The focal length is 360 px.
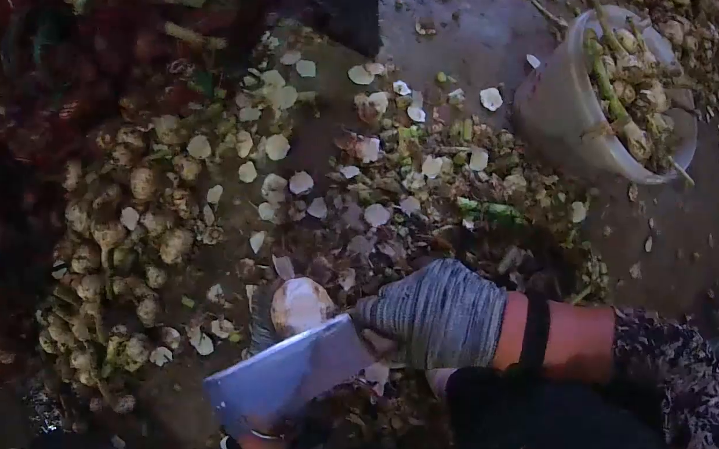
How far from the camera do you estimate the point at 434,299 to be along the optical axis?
26.7cm

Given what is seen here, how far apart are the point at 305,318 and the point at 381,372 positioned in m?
0.31

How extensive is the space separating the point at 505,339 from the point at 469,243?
0.27m

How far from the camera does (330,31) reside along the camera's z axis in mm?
580

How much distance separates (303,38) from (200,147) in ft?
0.88

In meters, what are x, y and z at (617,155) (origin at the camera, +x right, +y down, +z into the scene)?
(0.327, -0.094, 0.359)

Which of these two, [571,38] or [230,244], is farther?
[230,244]

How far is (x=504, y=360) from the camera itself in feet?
0.86

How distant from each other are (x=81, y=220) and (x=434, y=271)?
0.52 meters

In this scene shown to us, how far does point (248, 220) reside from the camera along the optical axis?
57.3 cm

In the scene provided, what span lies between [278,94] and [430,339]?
476 millimetres

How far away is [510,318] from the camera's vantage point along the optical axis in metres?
0.27

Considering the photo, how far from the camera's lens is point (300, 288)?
0.30 metres

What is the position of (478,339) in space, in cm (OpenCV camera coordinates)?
(9.5, 9.0, 26.2)

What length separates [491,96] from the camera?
0.59m

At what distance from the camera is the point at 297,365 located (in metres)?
0.26

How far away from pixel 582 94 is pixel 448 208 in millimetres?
270

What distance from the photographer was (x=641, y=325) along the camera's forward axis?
222mm

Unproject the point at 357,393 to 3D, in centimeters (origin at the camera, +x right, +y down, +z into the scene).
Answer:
(-0.2, 28.4, 55.2)
